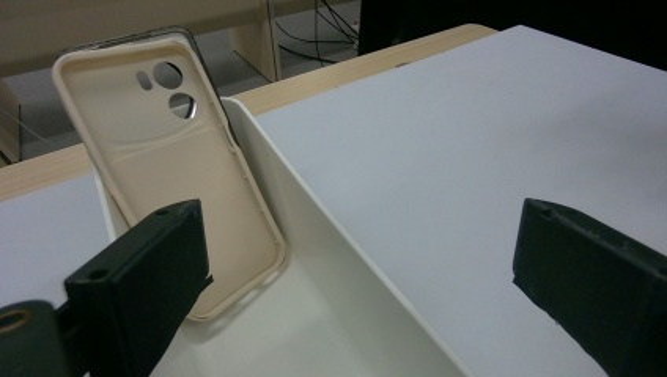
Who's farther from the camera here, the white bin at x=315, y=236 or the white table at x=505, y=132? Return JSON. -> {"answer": "white table"}
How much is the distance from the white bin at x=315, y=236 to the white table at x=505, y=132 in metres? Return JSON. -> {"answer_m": 0.283}
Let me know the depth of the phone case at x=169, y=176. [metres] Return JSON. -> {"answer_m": 0.213}
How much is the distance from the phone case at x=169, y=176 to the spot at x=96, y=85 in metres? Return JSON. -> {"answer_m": 0.064}
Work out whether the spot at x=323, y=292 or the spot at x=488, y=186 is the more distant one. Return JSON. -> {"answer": "spot at x=488, y=186"}
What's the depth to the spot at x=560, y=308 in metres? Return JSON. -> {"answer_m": 0.081}
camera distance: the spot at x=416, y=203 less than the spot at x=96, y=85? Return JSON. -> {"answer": false}
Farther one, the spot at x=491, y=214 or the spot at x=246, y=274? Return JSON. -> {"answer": "spot at x=491, y=214"}
